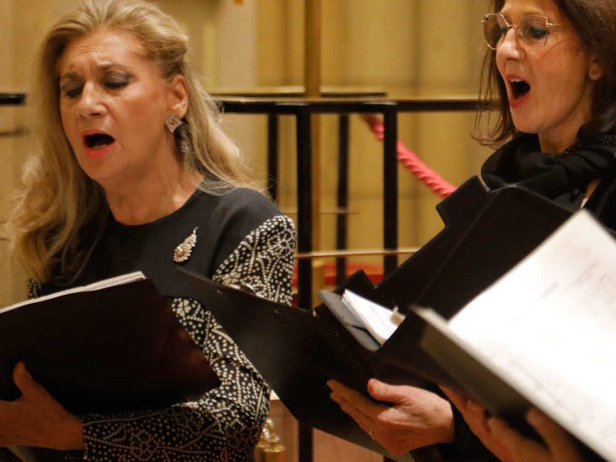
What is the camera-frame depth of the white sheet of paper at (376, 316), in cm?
198.9
